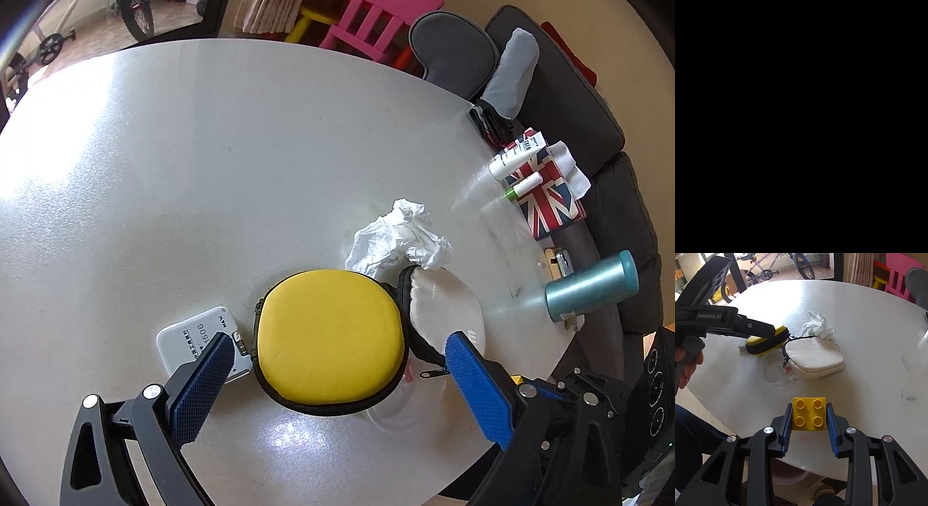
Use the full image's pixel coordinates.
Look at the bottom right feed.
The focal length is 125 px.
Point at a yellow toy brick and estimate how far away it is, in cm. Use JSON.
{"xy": [809, 416], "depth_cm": 10.8}
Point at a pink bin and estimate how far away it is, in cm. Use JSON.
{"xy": [788, 474], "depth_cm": 37.8}
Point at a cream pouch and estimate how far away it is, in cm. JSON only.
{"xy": [814, 355], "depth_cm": 16.4}
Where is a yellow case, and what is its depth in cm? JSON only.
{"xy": [766, 343], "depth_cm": 16.8}
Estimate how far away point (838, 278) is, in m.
1.11
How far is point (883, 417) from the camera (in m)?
0.14
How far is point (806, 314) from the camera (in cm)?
26.4
